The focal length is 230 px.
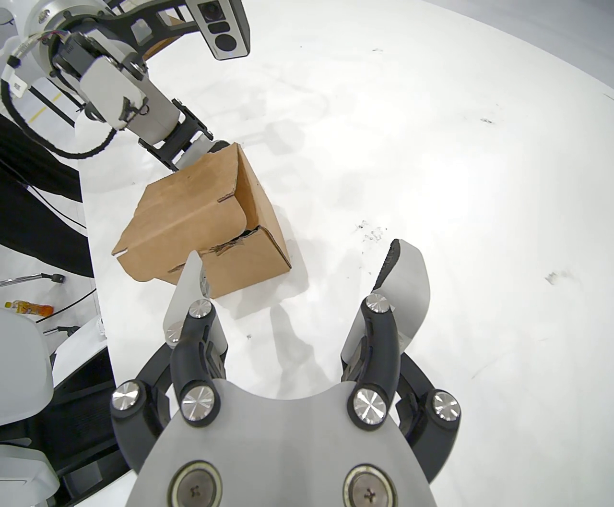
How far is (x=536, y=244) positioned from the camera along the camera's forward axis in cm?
16.1

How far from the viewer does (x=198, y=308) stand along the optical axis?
9.2cm

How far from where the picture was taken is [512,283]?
0.516 ft

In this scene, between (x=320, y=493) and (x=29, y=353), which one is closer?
(x=320, y=493)

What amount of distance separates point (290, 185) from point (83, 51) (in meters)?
0.171

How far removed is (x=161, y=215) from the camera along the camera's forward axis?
0.485 ft

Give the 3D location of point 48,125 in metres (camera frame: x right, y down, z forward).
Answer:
(-2.235, -1.183, 2.021)

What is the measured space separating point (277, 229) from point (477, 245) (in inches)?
6.41

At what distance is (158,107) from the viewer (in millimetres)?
172

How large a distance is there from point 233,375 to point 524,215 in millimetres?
268

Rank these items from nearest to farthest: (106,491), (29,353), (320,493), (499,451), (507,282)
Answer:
(320,493), (499,451), (507,282), (29,353), (106,491)

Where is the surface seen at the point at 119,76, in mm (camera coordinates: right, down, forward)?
(-80, -84, 104)

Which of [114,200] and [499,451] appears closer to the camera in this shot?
[499,451]

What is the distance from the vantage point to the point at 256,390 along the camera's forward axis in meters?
0.179

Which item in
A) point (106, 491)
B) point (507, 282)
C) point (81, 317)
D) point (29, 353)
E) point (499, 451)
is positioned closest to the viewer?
point (499, 451)

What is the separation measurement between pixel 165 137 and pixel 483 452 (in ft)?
1.047

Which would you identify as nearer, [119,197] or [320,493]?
[320,493]

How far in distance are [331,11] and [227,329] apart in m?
0.489

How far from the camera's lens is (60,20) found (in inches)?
5.69

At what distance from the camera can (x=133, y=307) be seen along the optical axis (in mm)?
241

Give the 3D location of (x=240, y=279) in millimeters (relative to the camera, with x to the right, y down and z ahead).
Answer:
(-43, 24, 197)

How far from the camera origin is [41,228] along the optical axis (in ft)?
2.280

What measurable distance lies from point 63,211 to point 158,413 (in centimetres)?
204.7
